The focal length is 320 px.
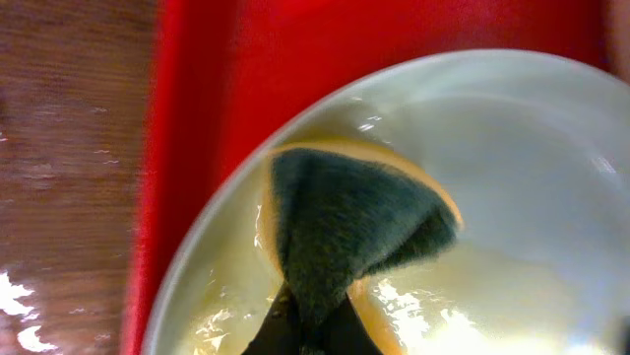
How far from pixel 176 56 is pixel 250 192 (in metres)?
0.04

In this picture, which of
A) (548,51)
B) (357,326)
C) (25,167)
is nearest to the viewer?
(357,326)

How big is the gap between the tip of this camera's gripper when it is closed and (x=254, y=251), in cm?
2.2

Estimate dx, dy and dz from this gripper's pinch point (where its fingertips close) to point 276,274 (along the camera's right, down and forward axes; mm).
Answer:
(-11, -4, 4)

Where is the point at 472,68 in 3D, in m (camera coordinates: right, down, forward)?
(0.049, -0.034, 0.099)

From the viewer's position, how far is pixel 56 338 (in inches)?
3.68

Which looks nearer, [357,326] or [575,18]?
[357,326]

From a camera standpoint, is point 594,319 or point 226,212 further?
point 594,319

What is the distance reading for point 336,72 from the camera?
98mm

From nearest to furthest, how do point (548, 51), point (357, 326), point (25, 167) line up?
point (357, 326) → point (25, 167) → point (548, 51)

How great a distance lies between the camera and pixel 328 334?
60 millimetres

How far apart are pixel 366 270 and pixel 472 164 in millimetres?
51

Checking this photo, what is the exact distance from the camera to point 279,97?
3.79 inches

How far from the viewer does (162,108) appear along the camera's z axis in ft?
0.30

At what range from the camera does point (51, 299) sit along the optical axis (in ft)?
0.30

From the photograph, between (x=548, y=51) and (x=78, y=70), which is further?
(x=548, y=51)

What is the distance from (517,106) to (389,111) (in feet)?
0.15

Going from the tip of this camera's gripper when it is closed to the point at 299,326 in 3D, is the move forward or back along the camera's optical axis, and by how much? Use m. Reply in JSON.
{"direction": "back", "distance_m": 0.032}

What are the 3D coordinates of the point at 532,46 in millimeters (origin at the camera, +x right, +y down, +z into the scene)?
(74, -45, 108)

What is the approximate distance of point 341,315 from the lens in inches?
2.68

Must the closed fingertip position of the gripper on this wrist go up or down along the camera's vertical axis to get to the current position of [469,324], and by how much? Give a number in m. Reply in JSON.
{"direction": "down", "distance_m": 0.020}

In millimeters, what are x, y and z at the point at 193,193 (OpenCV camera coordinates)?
(-37, 5, 96)

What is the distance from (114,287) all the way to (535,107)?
5.75 inches

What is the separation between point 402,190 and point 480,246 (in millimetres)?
40

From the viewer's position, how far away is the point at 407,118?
101 millimetres

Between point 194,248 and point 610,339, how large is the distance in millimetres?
160

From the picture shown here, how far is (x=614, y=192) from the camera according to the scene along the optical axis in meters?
0.12
